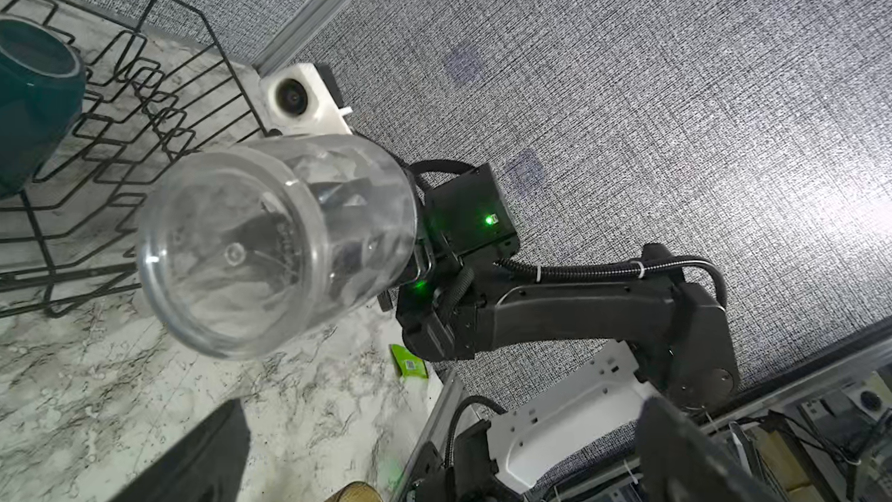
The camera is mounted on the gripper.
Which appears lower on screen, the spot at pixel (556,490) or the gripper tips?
the spot at pixel (556,490)
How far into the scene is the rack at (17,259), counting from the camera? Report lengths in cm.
30.1 cm
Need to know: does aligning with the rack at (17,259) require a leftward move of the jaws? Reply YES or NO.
YES
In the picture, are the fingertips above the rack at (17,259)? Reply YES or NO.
NO
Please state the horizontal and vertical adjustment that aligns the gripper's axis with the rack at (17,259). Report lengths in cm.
left by 32.0 cm; down by 8.9 cm
